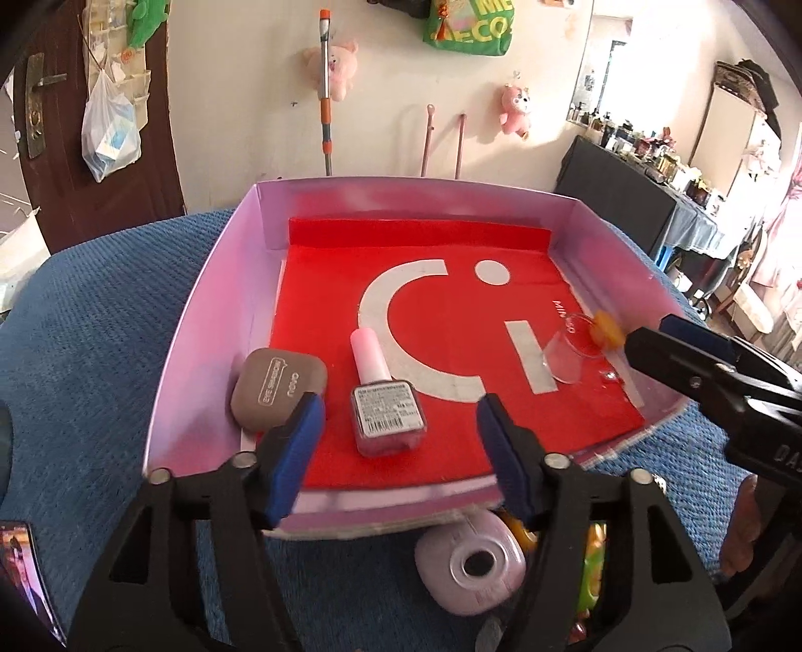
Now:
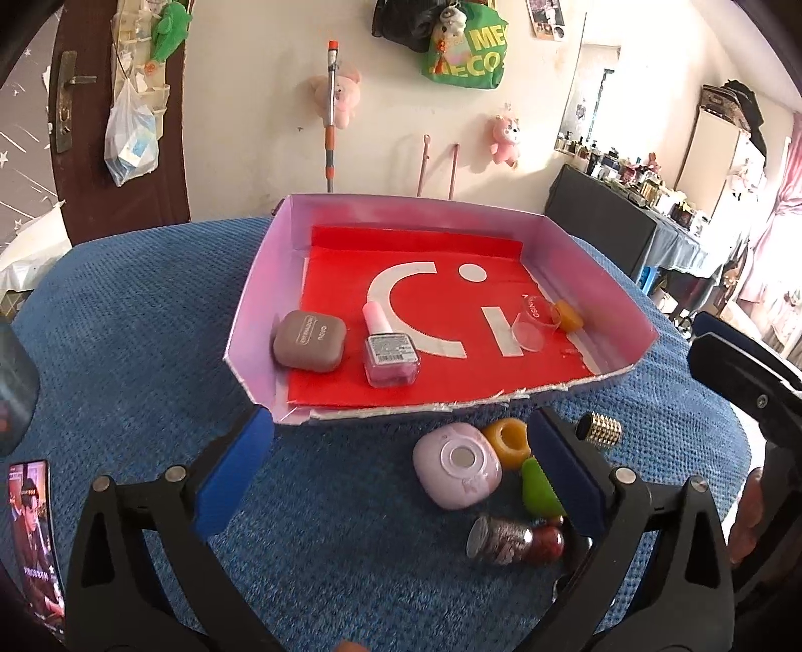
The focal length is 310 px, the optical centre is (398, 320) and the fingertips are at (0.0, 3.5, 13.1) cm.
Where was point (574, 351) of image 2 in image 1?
[614, 378]
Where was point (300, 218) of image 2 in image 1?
[275, 211]
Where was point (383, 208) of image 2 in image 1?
[380, 193]
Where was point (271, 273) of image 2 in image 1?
[229, 292]
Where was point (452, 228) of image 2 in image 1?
[466, 215]
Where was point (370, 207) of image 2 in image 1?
[361, 192]
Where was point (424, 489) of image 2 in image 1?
[428, 594]
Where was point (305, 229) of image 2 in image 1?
[281, 224]
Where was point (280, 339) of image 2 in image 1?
[239, 394]
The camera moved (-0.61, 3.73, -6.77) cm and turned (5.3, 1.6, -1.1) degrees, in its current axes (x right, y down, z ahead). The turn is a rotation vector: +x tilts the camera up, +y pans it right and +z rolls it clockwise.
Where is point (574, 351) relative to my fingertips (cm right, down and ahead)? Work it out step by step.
Same point in image 1: (614, 378)
Lens distortion: too large to triangulate
Depth ≈ 26.7 cm
Right of the camera ≈ 17.2 cm
Down from the camera ≈ 3.0 cm
From the fingertips = (right, down, depth) - fingertips = (17.2, 3.0, 26.7) - (0.0, 3.5, 13.1) = (17.2, -0.5, 13.6) cm
If I closed now, would that point be between the fingertips? no
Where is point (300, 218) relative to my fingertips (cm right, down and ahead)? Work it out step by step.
Same point in image 1: (275, 211)
Lens distortion: too large to triangulate
Depth ≈ 30.6 cm
Right of the camera ≈ -10.4 cm
Down from the camera ≈ -10.9 cm
From the fingertips = (right, down, depth) - fingertips = (-10.4, -10.9, 30.6) - (0.0, 3.5, 13.1) = (-10.4, -14.4, 17.5) cm
If I closed now, would that point be between the fingertips? no
